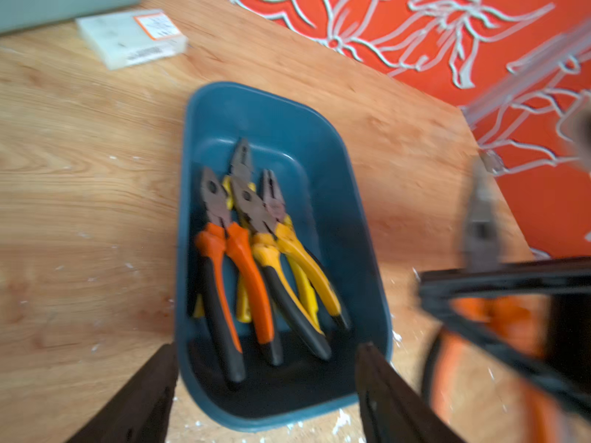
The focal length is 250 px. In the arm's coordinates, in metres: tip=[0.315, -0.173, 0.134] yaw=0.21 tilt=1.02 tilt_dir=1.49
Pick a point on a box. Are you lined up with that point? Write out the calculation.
Box: at (327, 161)
Where the gripper would land if lowered straight down: (199, 356)
Gap right in the image ≈ 0.109 m
Gap up in the image ≈ 0.174 m
Image right, in the arm's axes = (cos(yaw), sin(yaw)) = (cos(0.21), sin(0.21)) = (0.978, 0.208)
Image up, in the arm's axes = (-sin(yaw), cos(yaw)) = (-0.208, 0.978)
Move = gap right × image right + gap up × image up = 0.109 × (0.978, 0.208) + 0.174 × (-0.208, 0.978) = (0.070, 0.193) m
Goal = tip + move = (0.315, -0.173) + (0.070, 0.193) = (0.385, 0.020) m
Distance to move = √(0.070² + 0.193²) = 0.205 m
Lined up (within 0.02 m)? 0.205 ≥ 0.02, so no
